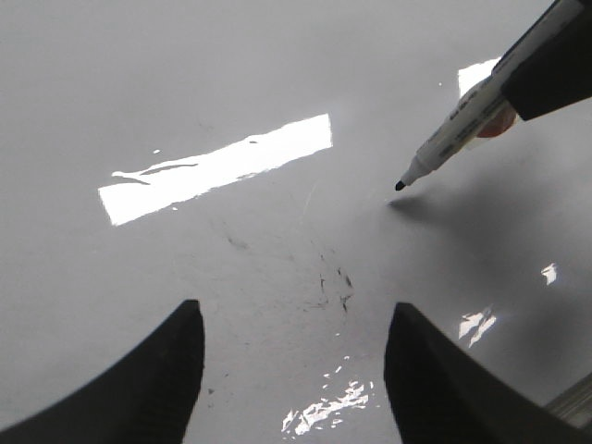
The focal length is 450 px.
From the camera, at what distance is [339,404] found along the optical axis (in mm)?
226

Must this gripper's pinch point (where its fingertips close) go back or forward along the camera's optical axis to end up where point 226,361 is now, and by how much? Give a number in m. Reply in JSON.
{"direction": "forward", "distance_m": 0.104}

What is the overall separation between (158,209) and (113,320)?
0.193ft

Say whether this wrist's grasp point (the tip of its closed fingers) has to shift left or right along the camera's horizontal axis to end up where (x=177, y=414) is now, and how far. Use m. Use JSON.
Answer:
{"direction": "left", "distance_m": 0.023}

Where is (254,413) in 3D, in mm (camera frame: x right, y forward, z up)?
(-19, 214, -98)

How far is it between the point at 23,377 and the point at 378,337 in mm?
168

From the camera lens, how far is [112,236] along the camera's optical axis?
0.751 feet

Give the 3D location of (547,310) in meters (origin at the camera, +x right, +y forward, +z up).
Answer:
(0.151, 0.278, -0.064)

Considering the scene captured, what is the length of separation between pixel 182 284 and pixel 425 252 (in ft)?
0.46

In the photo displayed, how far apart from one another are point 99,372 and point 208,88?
0.17m

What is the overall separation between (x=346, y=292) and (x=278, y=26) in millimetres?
183

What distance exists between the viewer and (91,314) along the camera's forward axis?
0.699ft

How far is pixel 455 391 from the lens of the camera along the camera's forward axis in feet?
0.25

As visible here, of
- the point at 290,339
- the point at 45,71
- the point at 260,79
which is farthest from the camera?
the point at 260,79

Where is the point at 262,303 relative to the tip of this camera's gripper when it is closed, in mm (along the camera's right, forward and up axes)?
(-17, 119, -19)

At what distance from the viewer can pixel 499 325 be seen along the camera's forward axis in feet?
0.87

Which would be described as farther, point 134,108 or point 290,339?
point 134,108

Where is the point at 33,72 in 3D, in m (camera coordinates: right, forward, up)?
(-0.143, 0.250, 0.071)

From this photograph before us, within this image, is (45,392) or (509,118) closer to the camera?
(45,392)

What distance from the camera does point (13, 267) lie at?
21.2 centimetres

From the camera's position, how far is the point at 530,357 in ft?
0.86

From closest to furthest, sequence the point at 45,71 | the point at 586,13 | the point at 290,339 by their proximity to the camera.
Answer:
1. the point at 586,13
2. the point at 290,339
3. the point at 45,71

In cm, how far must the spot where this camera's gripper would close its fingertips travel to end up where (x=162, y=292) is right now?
12.7

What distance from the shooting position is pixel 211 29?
29.3 centimetres

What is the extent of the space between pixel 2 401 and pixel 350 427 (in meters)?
0.15

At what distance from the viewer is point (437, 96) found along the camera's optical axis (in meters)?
0.32

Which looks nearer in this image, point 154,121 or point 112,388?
point 112,388
